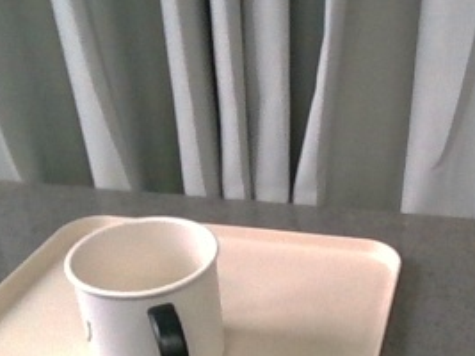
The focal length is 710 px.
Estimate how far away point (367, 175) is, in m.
0.682
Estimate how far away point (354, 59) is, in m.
0.610
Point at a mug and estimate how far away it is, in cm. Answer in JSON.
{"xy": [143, 275], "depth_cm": 49.4}
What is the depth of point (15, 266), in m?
0.610
